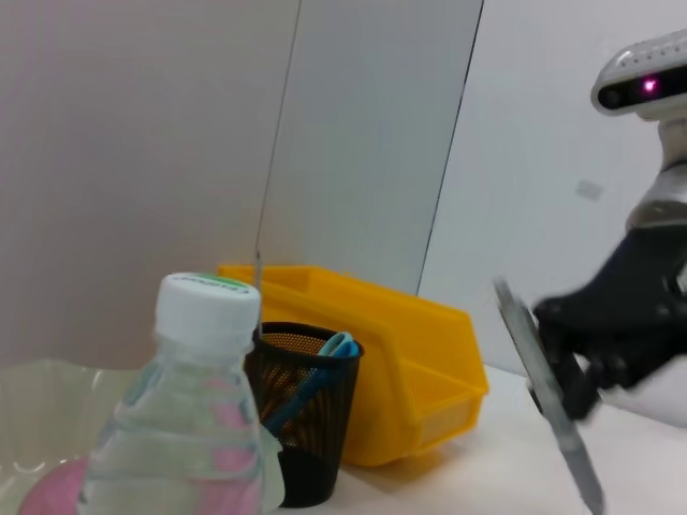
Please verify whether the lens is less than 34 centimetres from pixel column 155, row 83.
no

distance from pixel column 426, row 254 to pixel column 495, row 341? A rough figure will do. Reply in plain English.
16 centimetres or so.

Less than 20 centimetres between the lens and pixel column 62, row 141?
no

